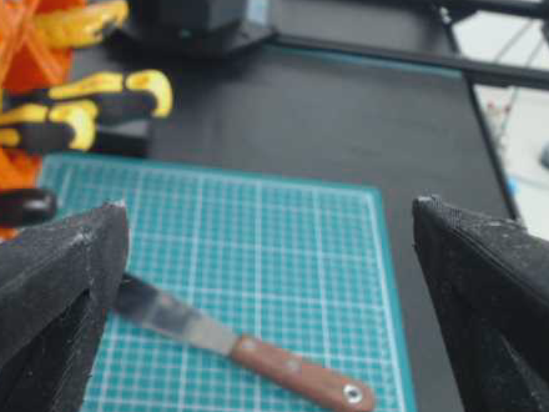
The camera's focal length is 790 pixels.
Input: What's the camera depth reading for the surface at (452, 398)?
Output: 56.3 centimetres
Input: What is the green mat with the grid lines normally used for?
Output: Protecting a work surface while cutting.
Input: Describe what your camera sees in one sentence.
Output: A flat-bladed tool with a brown wooden handle lies on a green gridded mat on a dark surface, with yellow-and-black handled tools and something orange at the left, and two dark gripper fingers at the sides.
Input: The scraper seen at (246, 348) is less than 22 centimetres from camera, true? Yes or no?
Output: no
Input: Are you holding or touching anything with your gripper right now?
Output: No, the gripper is open and doesn't appear to be holding anything.
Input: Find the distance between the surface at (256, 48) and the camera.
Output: 95.6 centimetres
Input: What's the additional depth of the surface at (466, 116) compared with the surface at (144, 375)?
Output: 39.8 centimetres
